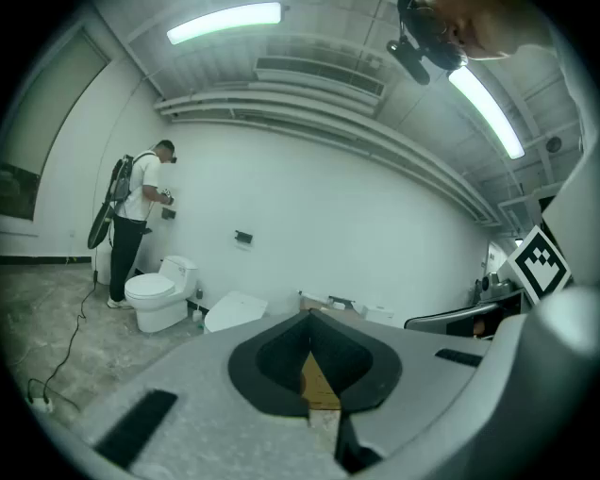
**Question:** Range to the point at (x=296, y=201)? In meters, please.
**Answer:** It's 1.549 meters away.

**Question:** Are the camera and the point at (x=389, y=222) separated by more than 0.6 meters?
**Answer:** Yes

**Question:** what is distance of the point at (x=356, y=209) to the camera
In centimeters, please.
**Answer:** Depth: 156.3 centimeters.

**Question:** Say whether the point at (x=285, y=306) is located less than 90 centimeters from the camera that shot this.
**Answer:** No

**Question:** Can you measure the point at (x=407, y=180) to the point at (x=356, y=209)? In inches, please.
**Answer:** Roughly 38.3 inches in a straight line.

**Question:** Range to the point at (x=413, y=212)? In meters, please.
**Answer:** Roughly 1.592 meters from the viewpoint.

